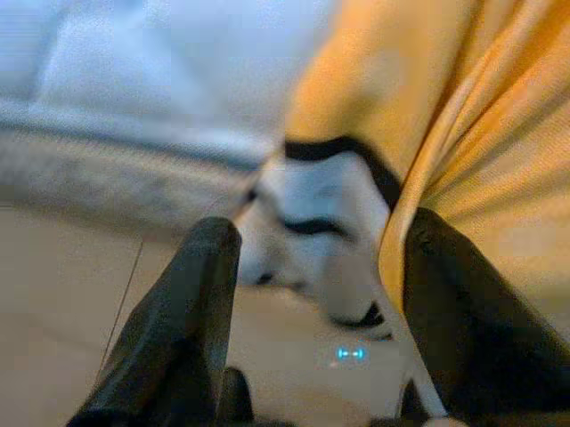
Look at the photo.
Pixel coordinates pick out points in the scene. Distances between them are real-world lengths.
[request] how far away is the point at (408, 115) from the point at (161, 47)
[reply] approximately 8.2 cm
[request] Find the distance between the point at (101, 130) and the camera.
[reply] approximately 15.0 cm
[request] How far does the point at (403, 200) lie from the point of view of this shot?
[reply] approximately 8.8 cm
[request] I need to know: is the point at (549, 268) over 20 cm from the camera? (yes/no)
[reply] no
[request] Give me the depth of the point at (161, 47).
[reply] approximately 11.6 cm
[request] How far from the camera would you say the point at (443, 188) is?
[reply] approximately 9.5 cm
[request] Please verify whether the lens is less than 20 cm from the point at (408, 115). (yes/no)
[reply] yes
